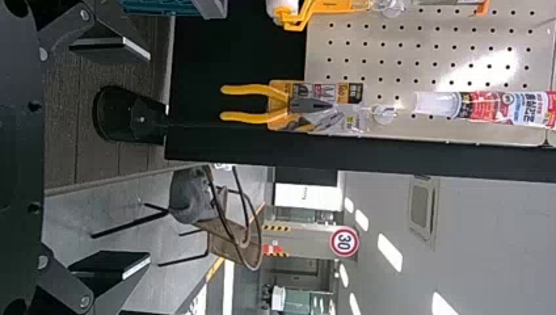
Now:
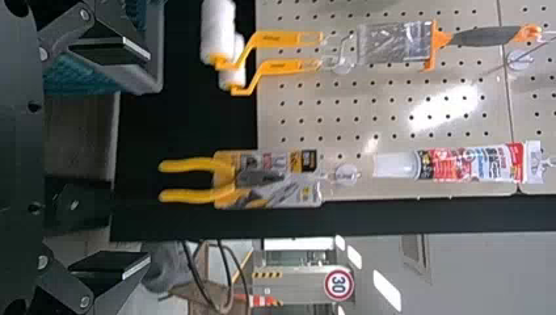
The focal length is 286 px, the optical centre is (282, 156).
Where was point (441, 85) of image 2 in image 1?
[488, 35]
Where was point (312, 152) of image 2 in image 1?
[359, 86]
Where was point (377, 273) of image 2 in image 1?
[381, 236]
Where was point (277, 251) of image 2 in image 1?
[286, 207]
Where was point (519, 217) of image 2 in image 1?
[541, 168]
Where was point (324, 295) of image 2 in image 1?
[329, 251]
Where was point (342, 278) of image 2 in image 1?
[348, 237]
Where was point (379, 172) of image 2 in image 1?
[421, 108]
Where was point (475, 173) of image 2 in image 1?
[510, 117]
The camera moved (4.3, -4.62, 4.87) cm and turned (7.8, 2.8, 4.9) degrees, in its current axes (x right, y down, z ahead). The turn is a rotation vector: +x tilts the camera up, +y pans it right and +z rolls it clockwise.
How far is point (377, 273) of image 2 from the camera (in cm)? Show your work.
Match in image 1: (381, 236)
Lens distortion: small
Without the rotation = (381, 236) rotated by (-7.8, -2.8, -4.9) degrees = (378, 269)
Disparity in y = 269 - 273 = -4 px, too small to triangulate
Depth ≈ 416.9 cm
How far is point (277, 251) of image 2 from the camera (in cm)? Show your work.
Match in image 1: (286, 207)
Lens distortion: small
Without the rotation = (286, 207) rotated by (-7.8, -2.8, -4.9) degrees = (278, 248)
Disparity in y = 248 - 251 = -3 px, too small to triangulate
Depth ≈ 585.7 cm
